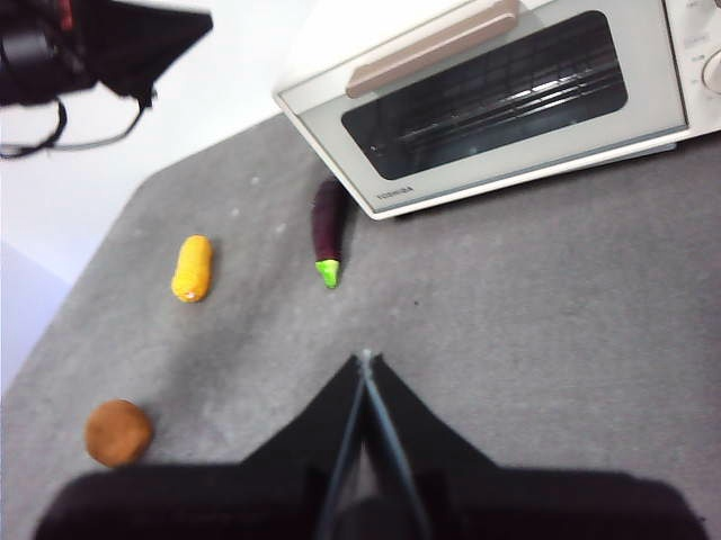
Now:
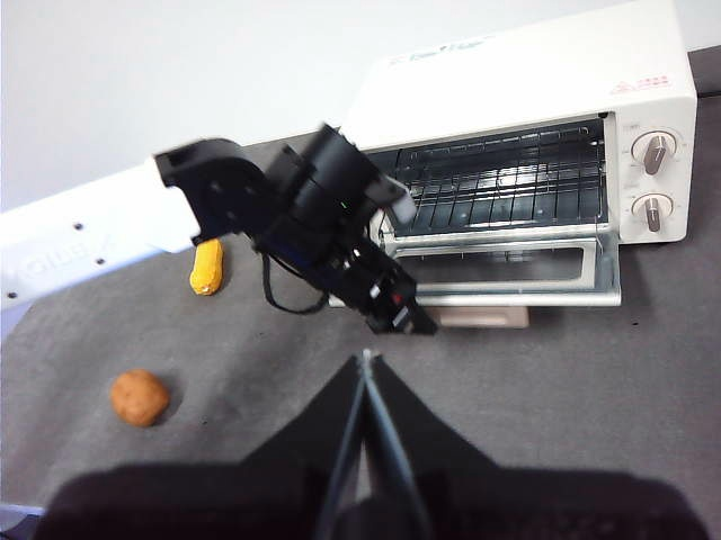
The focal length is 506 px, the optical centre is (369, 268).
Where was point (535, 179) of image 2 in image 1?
[557, 82]
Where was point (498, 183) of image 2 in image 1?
[510, 100]
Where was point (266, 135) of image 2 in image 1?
[255, 116]
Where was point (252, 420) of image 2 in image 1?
[240, 445]
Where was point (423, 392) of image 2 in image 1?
[439, 385]
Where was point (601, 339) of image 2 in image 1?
[683, 276]
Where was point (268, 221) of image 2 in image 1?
moved
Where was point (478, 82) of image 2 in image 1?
out of view
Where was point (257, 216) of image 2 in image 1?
moved
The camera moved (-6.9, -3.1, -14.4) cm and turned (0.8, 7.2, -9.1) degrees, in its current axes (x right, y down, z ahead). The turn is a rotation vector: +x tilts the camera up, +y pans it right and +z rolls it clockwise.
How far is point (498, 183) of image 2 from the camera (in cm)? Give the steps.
In image 1: (510, 100)
Lens distortion: small
Without the rotation = (510, 100) rotated by (-0.8, -7.2, 9.1) degrees = (466, 131)
Shift in y = 131 - 183 = -52 px
Pixels from centre = 131 - 268 = -137 px
Depth = (focal length * move down - pixels from centre * move ahead) / shift = (506 * (-3.1) - (-137) * (-14.4)) / (-52) = (-1568.6 - 1972.8) / (-52) = -3541.4 / (-52) = 68.1 cm
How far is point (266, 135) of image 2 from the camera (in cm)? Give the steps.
In image 1: (255, 116)
Lens distortion: small
Without the rotation = (255, 116) rotated by (-0.8, -7.2, 9.1) degrees = (213, 97)
Shift in x = 213 - 266 = -53 px
Pixels from centre = 213 - 369 = -156 px
Depth = (focal length * move right - pixels from centre * move ahead) / shift = (506 * (-6.9) - (-156) * (-14.4)) / (-53) = (-3491.4 - 2246.4) / (-53) = -5737.8 / (-53) = 108.3 cm
